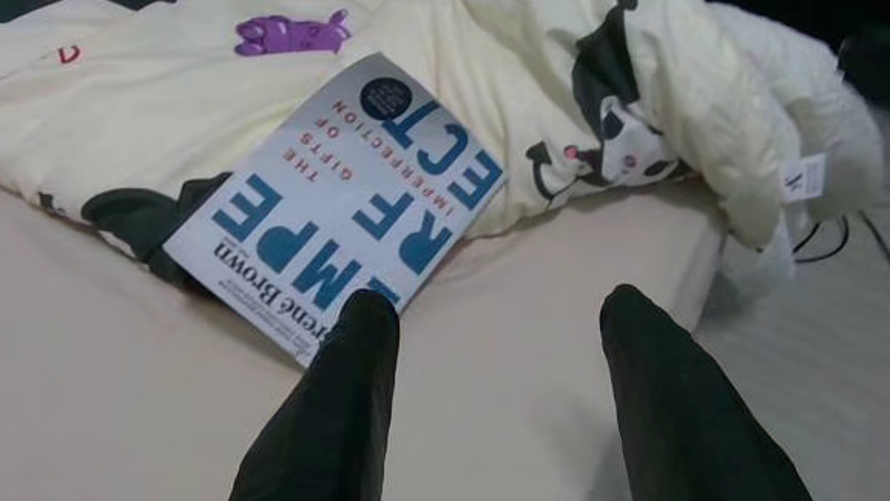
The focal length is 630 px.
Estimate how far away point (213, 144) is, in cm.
47.2
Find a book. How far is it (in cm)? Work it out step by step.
Pixel: (360, 202)
Edges: (243, 317), (443, 107)
Span in pixels = √((443 − 243)² + (317 − 107)²) = 290 px
True span ≈ 18.5 cm
Depth = focal length × true span / span in pixels = 630 × 18.5 / 290 = 40.2 cm
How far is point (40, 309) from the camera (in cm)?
43.4
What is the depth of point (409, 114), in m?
0.416
